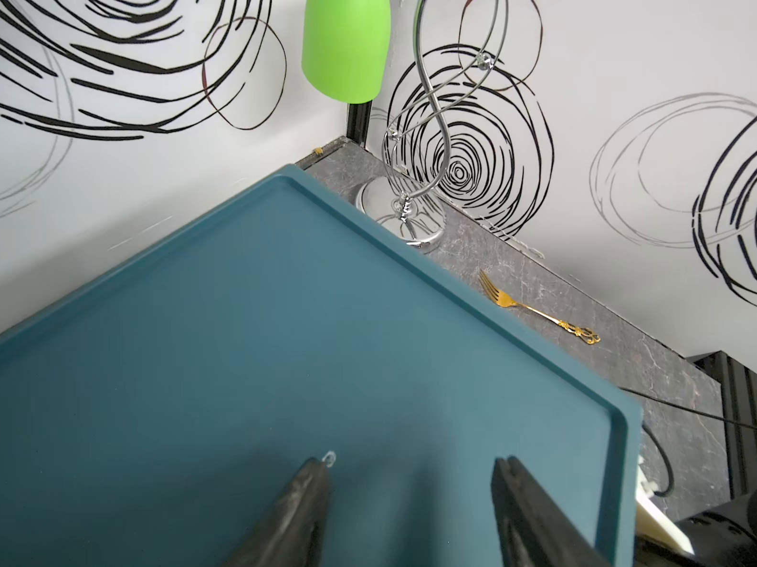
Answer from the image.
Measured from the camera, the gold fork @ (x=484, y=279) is 47.7 centimetres away.
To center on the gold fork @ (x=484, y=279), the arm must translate right.
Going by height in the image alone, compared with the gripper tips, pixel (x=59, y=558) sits lower.
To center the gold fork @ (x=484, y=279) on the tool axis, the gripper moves 11.1 centimetres right and 11.4 centimetres down.
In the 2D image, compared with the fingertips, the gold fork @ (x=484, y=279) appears higher.
